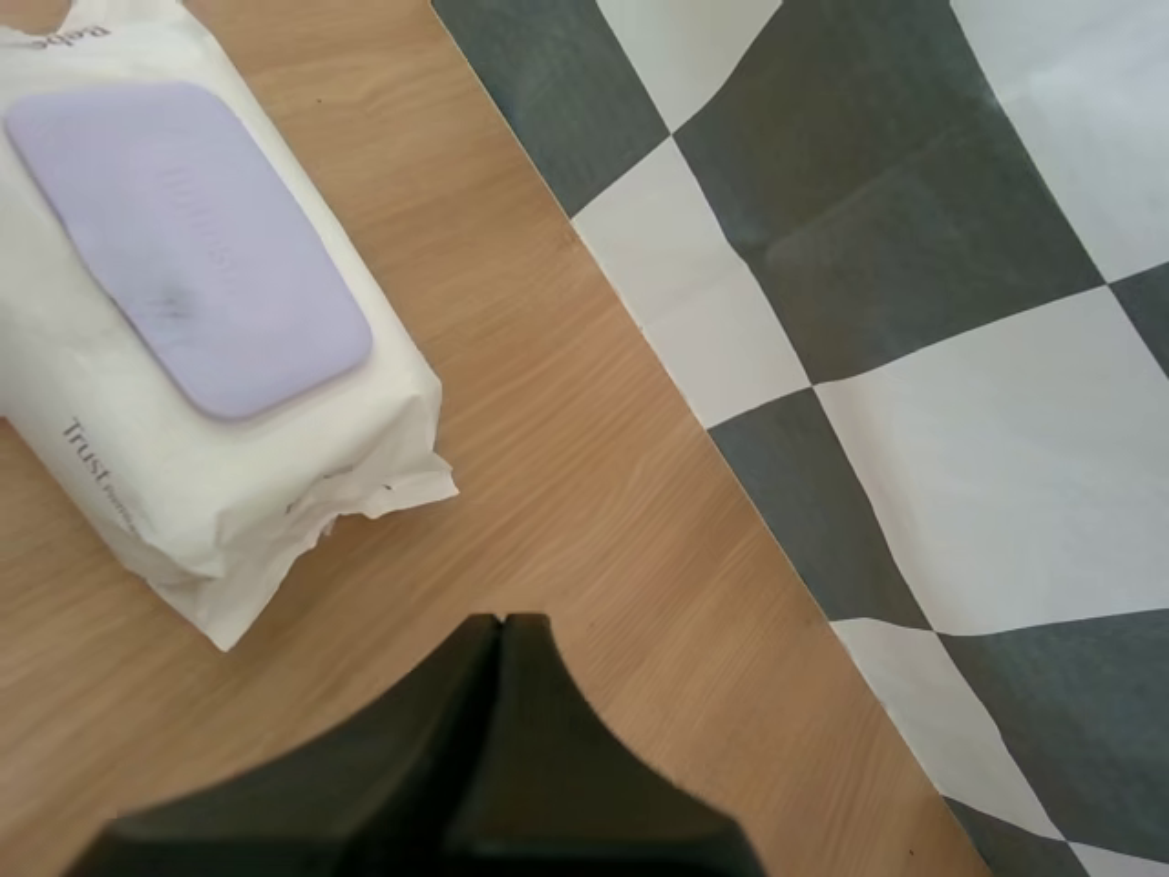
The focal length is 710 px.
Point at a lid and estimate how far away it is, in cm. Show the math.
Pixel: (181, 238)
Opposite edges: (94, 88), (298, 395)
Span in pixels = √((298 − 94)² + (395 − 88)²) = 369 px
Real span ≈ 10.9 cm
Distance from the camera = focal length × real span / span in pixels = 710 × 10.9 / 369 = 21.0 cm
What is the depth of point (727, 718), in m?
0.393
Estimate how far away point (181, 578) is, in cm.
21.7
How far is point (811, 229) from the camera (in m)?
0.327
